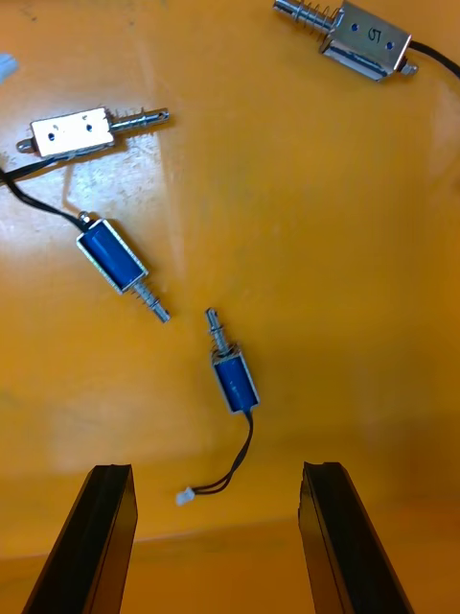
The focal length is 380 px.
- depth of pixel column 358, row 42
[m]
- 0.140 metres.
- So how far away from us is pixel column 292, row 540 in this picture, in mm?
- 203 millimetres.
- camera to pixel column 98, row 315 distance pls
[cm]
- 17.8 centimetres.
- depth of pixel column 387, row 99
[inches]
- 6.3 inches.
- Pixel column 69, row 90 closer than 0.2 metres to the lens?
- Yes.
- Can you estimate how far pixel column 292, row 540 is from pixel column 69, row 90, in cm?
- 24.5 centimetres.
